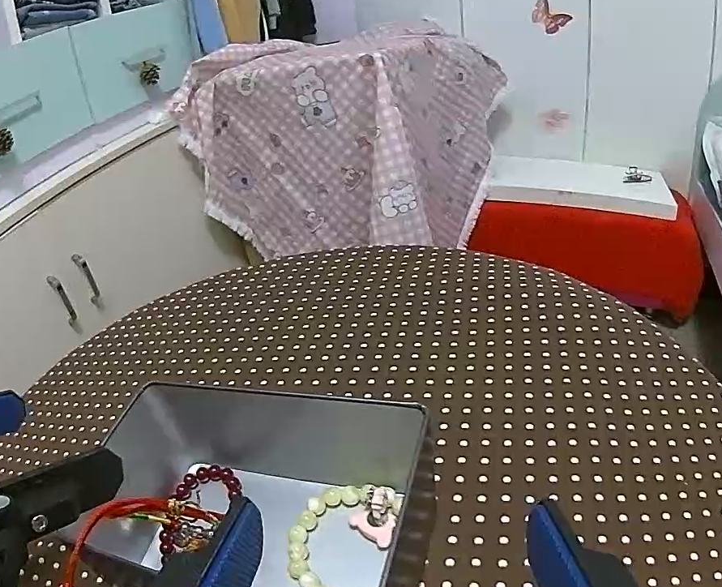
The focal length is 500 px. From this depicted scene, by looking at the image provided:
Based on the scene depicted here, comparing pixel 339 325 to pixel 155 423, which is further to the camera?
pixel 339 325

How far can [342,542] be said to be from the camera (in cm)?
21.0

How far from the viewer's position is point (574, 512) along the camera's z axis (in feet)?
0.668

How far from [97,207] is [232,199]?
341 mm

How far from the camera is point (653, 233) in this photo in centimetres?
117.8

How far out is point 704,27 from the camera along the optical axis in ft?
3.537

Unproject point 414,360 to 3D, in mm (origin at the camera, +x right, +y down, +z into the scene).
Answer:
(33, 42, 311)

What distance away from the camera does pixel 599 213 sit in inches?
48.70

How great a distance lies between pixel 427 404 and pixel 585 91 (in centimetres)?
144.3

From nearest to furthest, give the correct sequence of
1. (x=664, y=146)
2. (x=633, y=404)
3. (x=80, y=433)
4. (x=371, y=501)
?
(x=371, y=501) < (x=633, y=404) < (x=80, y=433) < (x=664, y=146)

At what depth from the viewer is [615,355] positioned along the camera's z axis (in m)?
0.287

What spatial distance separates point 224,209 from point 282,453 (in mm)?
976

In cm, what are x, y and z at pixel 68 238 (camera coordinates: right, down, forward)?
(-52.2, -11.8, 79.0)

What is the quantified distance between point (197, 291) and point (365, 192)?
62.8 centimetres

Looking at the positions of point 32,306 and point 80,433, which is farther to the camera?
point 32,306

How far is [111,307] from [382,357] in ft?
2.489

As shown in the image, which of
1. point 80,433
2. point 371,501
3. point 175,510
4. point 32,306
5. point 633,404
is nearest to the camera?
point 175,510

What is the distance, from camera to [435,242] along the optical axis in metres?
1.055

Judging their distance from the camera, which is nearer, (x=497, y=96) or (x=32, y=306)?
(x=32, y=306)

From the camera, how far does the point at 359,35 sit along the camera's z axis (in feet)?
4.552

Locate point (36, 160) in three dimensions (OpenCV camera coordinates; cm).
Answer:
(-62.1, -28.4, 79.8)

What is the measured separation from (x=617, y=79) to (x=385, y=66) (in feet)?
2.842

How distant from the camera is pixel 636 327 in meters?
0.304
